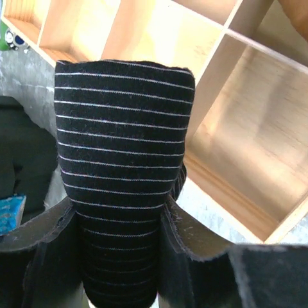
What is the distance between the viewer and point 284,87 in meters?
0.223

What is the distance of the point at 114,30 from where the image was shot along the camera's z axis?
267 millimetres

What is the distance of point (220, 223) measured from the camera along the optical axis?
26.9cm

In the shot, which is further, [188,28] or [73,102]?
[188,28]

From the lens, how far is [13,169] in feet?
1.105

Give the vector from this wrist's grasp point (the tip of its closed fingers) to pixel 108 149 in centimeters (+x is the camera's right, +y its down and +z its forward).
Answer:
(0.0, -2.0, -5.4)

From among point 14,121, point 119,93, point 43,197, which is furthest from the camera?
point 43,197

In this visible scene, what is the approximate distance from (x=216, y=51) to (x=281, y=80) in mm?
61

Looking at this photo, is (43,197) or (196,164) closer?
(196,164)

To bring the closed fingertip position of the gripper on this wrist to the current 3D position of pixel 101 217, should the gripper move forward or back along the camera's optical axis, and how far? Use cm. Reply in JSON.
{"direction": "back", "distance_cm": 5.2}

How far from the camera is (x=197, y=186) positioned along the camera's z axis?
0.762 ft

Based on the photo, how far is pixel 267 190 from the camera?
24.0 cm

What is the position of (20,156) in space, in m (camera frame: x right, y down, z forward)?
(-0.176, 0.003, 0.354)

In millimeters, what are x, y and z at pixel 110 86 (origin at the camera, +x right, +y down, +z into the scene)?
(-14, -22, 91)

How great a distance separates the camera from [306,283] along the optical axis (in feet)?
0.105

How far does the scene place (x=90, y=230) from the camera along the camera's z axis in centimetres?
8.1

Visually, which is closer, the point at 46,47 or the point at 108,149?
the point at 108,149

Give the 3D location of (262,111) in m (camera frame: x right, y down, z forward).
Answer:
(0.089, -0.035, 0.235)

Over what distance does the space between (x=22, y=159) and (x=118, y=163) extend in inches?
12.05

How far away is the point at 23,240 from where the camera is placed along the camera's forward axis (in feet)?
0.226

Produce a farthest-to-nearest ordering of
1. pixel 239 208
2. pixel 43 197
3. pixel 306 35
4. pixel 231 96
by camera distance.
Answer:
pixel 43 197 > pixel 231 96 > pixel 239 208 > pixel 306 35

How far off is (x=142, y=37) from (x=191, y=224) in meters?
0.253

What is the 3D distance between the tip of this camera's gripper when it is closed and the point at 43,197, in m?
0.347

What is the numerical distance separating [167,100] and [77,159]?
0.038 m

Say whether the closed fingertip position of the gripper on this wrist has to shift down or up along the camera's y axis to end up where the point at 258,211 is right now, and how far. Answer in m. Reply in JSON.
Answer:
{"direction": "down", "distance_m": 0.029}

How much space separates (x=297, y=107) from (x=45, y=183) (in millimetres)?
360

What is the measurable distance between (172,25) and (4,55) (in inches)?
14.39
